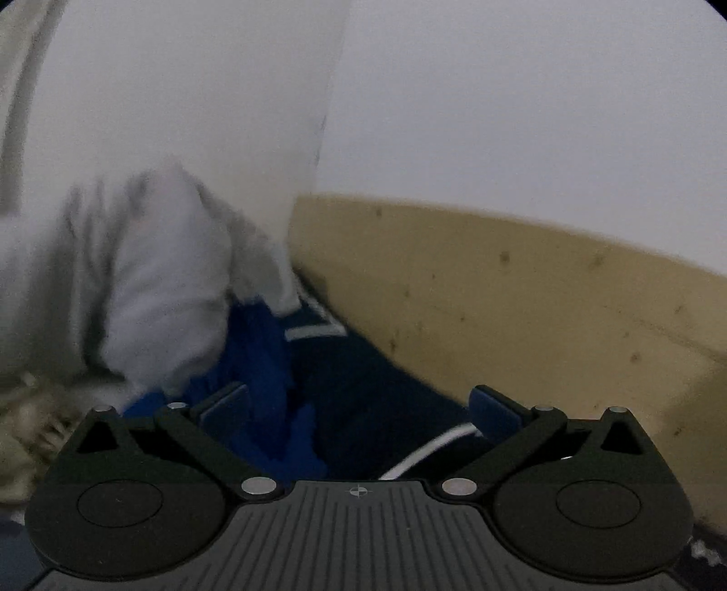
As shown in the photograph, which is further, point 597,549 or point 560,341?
point 560,341

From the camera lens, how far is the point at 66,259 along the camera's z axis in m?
0.343

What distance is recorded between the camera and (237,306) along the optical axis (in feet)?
1.747

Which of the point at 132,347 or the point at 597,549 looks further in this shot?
the point at 132,347

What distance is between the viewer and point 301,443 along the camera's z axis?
37.5cm

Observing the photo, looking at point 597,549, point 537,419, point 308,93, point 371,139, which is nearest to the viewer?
point 597,549

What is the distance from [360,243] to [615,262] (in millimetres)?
516

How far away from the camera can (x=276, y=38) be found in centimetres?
78.7

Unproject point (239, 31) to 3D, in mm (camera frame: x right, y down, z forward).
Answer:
(-352, -806, 722)

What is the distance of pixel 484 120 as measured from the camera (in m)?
0.536

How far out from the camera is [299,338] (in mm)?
560

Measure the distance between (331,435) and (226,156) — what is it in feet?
2.644

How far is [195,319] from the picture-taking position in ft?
1.405

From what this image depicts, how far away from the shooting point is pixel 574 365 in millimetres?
373

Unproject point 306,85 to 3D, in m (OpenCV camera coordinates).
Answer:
(-0.164, -0.676, 0.891)

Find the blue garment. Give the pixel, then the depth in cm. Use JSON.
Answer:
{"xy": [268, 387], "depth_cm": 44.2}

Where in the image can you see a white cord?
[432, 448]

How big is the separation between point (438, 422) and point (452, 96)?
611 mm

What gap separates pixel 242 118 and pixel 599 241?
0.915m
